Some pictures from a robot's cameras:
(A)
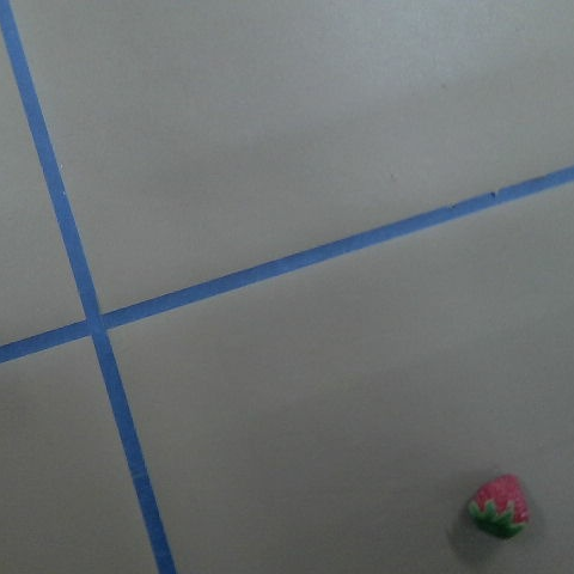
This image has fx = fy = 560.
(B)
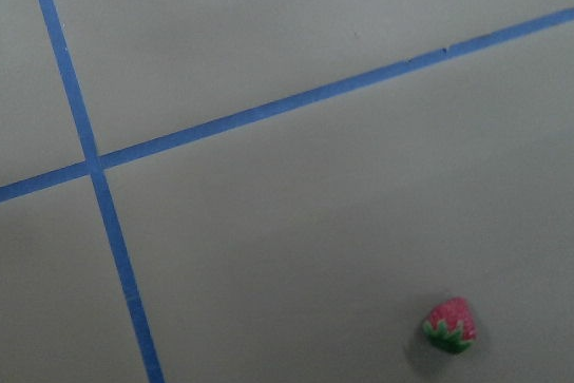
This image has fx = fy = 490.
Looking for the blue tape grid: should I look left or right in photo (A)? left
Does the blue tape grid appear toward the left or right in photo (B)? left
